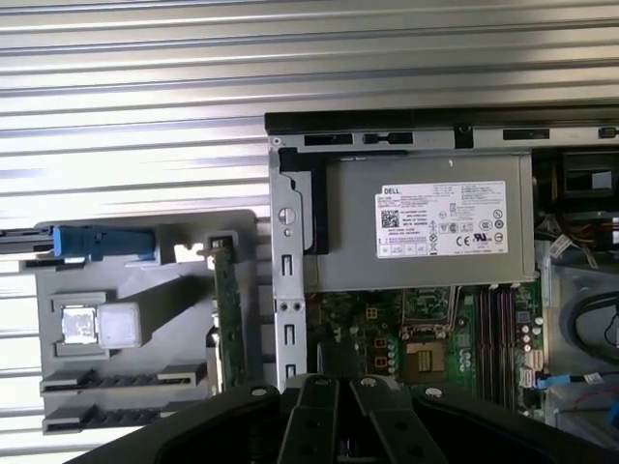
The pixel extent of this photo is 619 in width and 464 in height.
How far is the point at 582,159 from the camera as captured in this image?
0.225 metres

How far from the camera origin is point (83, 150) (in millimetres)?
377

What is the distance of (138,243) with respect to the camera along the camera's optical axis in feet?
1.020

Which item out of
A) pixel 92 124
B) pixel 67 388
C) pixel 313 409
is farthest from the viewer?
pixel 92 124

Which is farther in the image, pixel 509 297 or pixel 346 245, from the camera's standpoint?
pixel 509 297

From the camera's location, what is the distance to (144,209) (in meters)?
0.378

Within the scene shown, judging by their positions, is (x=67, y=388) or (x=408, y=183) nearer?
(x=408, y=183)

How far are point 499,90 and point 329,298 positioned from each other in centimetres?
26.7

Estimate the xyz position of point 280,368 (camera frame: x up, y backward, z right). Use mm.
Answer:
(-72, -208, -17)

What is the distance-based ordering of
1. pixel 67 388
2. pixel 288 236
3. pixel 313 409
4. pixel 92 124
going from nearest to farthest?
1. pixel 313 409
2. pixel 288 236
3. pixel 67 388
4. pixel 92 124

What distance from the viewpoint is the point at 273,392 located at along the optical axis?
10.6 cm

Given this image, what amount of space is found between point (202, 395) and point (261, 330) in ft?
0.279

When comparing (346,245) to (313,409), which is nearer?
(313,409)

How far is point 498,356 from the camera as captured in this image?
1.194ft

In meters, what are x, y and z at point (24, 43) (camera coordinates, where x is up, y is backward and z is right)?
(0.192, -0.375, -0.283)

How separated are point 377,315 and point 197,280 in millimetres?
177

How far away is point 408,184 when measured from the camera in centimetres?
22.4

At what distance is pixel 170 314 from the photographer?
1.012ft

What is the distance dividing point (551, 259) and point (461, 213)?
0.696 feet

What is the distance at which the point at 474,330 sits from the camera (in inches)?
14.52

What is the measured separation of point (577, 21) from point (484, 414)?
44.2cm

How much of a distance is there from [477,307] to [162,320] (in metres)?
0.282

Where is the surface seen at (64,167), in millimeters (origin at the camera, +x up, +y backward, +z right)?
(69, -377, -245)
